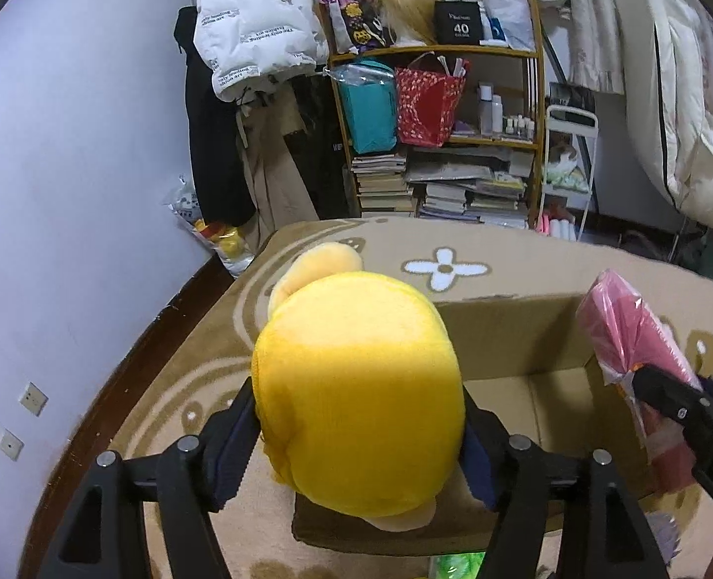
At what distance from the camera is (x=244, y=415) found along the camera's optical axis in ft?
0.277

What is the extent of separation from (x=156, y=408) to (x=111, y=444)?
3.72 inches

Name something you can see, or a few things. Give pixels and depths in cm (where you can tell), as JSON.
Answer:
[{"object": "open cardboard box", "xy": [505, 336], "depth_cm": 21.1}, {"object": "round yellow plush toy", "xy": [356, 390], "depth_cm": 8.5}, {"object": "crowded bookshelf", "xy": [455, 127]}, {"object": "green packet", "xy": [455, 577]}]

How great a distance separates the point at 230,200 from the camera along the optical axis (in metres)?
0.956

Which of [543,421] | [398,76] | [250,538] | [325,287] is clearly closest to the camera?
[325,287]

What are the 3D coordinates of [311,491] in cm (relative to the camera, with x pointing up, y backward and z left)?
(-6.7, -8.5, 1.5)

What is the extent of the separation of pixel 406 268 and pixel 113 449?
18.42 inches

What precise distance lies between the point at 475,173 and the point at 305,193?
2.040ft

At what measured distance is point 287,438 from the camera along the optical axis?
3.45 inches

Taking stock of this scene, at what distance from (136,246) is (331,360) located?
1.111m

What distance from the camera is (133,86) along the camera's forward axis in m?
0.656

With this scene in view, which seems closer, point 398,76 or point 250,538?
point 250,538

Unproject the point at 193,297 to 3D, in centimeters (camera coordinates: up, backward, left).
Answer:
(-3.0, -115.2, 68.2)

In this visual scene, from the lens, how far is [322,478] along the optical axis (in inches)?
3.28

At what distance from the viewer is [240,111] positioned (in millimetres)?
809

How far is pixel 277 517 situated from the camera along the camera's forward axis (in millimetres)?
196

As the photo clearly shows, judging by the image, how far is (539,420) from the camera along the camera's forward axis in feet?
0.717

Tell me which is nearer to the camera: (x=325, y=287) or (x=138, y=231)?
(x=325, y=287)
